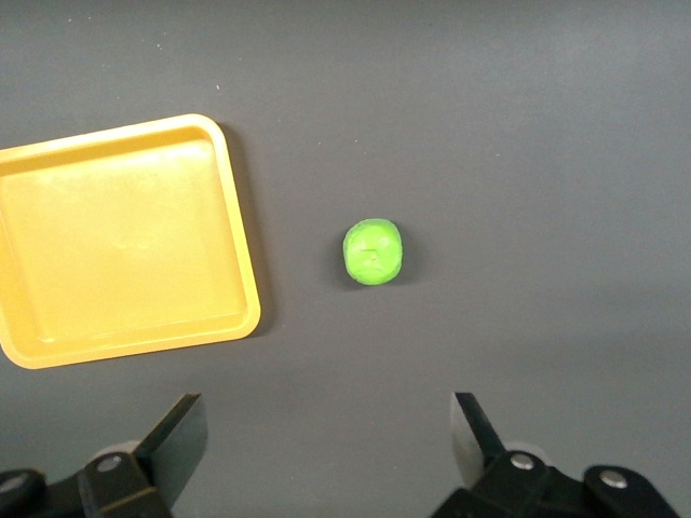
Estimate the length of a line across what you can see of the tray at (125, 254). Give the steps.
Real size ≈ 26.7 cm
Edge pixels: (100, 132), (134, 353)
Apparent size = √((134 - 100)² + (353 - 132)²) = 224 px
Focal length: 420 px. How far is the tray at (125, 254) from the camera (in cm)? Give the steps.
Depth = focal length · real size / apparent size = 420 · 26.7 / 224 = 50.1 cm
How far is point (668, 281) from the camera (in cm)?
50.1
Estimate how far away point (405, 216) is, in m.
0.50
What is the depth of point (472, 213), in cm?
49.8
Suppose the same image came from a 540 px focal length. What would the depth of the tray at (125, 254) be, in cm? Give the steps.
Depth = focal length · real size / apparent size = 540 · 26.7 / 224 = 64.4 cm
